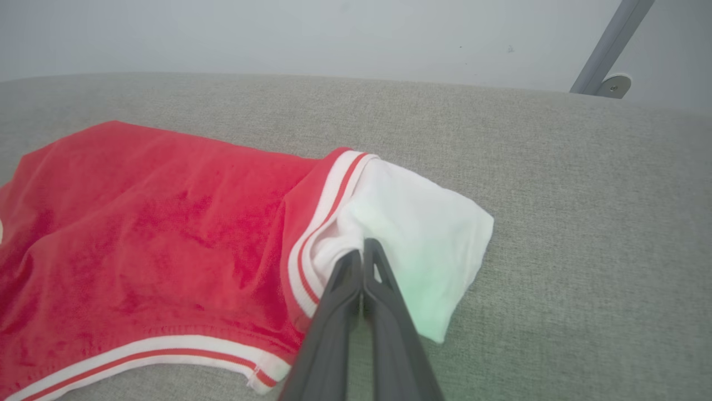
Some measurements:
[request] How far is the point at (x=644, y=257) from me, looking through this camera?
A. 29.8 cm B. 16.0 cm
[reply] B.
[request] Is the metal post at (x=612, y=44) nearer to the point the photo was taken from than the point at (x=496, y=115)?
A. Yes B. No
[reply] B.
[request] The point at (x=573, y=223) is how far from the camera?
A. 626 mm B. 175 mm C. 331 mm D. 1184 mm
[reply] B.
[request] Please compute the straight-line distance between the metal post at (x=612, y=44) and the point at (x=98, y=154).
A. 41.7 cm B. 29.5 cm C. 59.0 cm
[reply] C.
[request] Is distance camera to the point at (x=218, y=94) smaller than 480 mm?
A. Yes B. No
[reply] A.
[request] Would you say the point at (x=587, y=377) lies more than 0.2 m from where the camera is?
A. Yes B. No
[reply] B.
